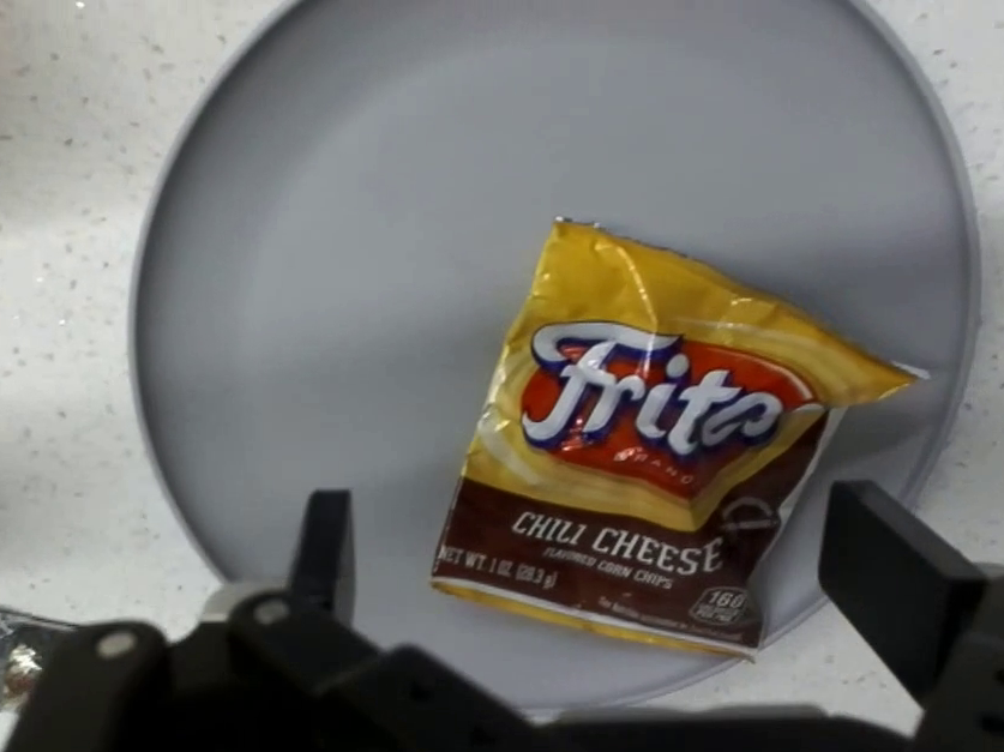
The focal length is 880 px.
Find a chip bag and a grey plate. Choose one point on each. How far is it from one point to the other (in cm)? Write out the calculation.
Chip bag: pixel (631, 443), depth ≈ 28.0 cm
Grey plate: pixel (320, 300), depth ≈ 28.0 cm
Gap across the image ≈ 10.9 cm
Depth gap = 28.0 - 28.0 = 0.0 cm
Straight-line distance = sqrt(gap across the image^2 + depth gap^2) = sqrt(10.9^2 + 0.0^2) = 10.9 cm
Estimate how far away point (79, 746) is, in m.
0.088
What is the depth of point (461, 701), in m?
0.089
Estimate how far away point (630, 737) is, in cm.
9.1
